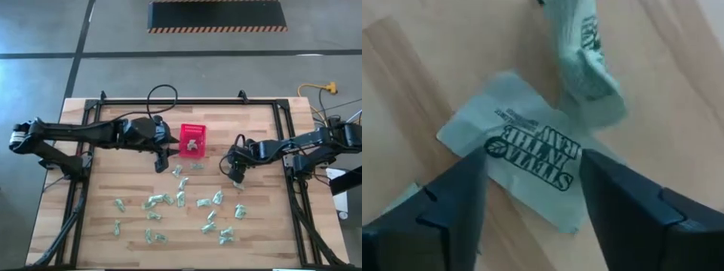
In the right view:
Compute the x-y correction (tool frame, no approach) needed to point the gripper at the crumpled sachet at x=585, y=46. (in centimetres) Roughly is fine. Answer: Needs 1 cm right and 4 cm up to point at the crumpled sachet at x=585, y=46.
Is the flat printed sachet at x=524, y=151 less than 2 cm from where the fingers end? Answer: yes
